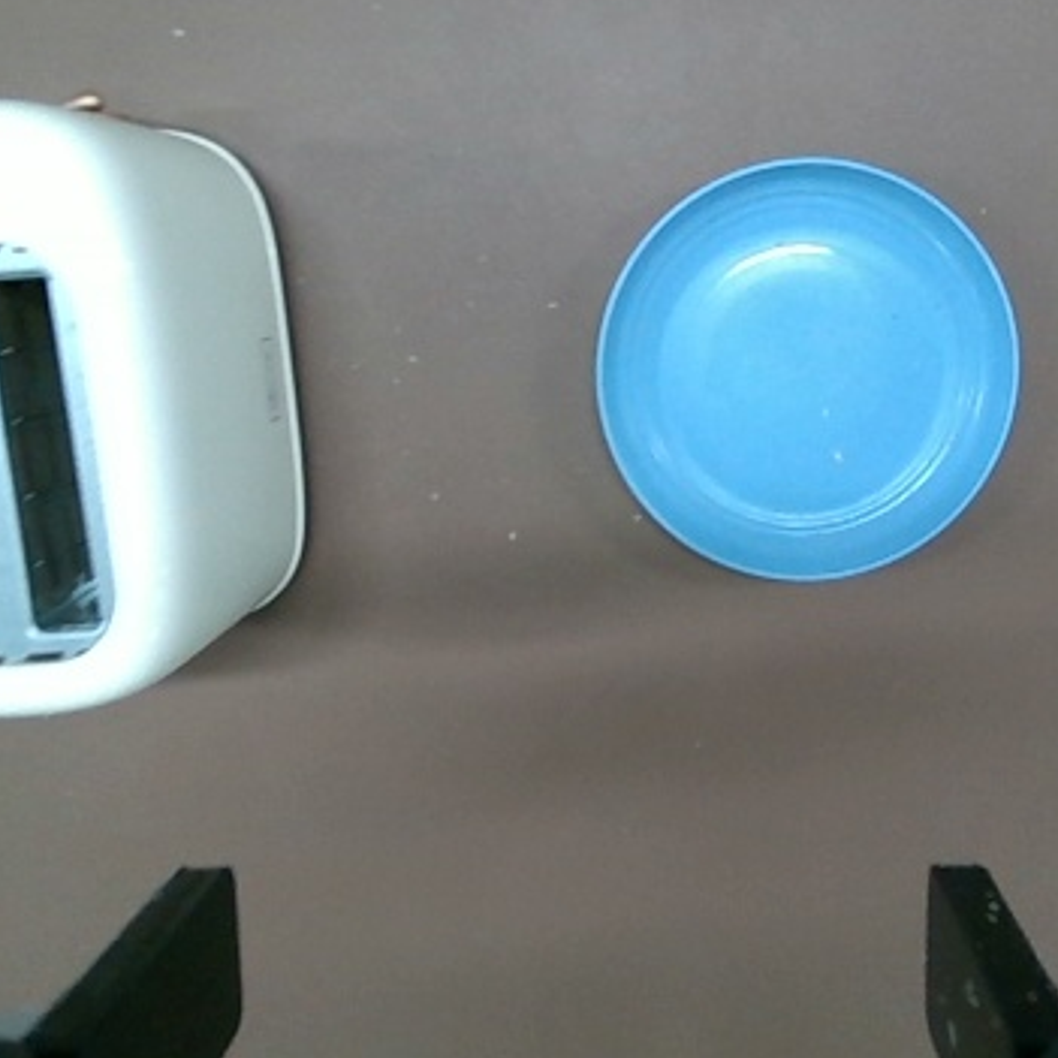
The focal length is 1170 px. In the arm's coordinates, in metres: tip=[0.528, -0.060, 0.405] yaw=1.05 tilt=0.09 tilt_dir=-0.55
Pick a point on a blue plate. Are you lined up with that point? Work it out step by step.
Blue plate: at (809, 345)
Going straight down, the gripper lands at: (642, 427)
Error right in the picture ≈ 0.081 m
Error up in the picture ≈ 0.037 m
Picture right, in the arm's axes = (cos(yaw), sin(yaw)) = (cos(1.05), sin(1.05)) = (0.498, 0.867)
Picture up, in the arm's axes = (-sin(yaw), cos(yaw)) = (-0.867, 0.498)
Move = error right × picture right + error up × picture up = 0.081 × (0.498, 0.867) + 0.037 × (-0.867, 0.498) = (0.008, 0.089) m
Target = tip + move = (0.528, -0.060) + (0.008, 0.089) = (0.536, 0.029) m
Length of the move = √(0.008² + 0.089²) = 0.089 m
Lined up (within 0.02 m)? 0.089 ≥ 0.02, so no
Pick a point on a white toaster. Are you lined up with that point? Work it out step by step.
White toaster: at (31, 296)
Going straight down, the gripper lands at: (642, 427)
Error right in the picture ≈ -0.219 m
Error up in the picture ≈ 0.073 m
Picture right, in the arm's axes = (cos(yaw), sin(yaw)) = (cos(1.05), sin(1.05)) = (0.498, 0.867)
Picture up, in the arm's axes = (-sin(yaw), cos(yaw)) = (-0.867, 0.498)
Move = error right × picture right + error up × picture up = -0.219 × (0.498, 0.867) + 0.073 × (-0.867, 0.498) = (-0.172, -0.154) m
Target = tip + move = (0.528, -0.060) + (-0.172, -0.154) = (0.356, -0.214) m
Length of the move = √((-0.172)² + (-0.154)²) = 0.231 m
Lined up (within 0.02 m)? 0.231 ≥ 0.02, so no
